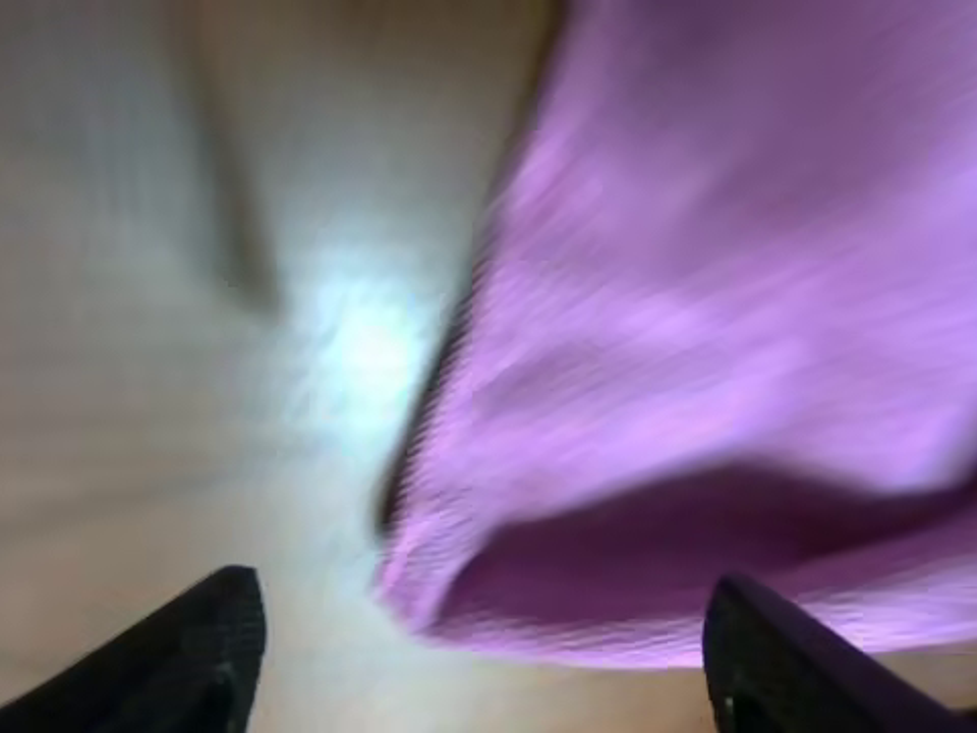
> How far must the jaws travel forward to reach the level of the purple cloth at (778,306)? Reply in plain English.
Moving straight along its axis, the tool tip reaches the level of the purple cloth at (778,306) after 2.1 inches.
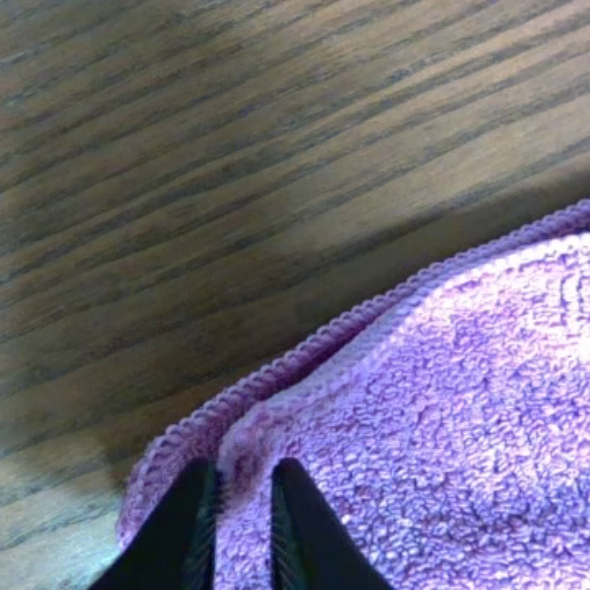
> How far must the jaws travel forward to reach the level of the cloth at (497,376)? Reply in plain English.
Moving straight along its axis, the tool tip reaches the level of the cloth at (497,376) after 0.9 inches.
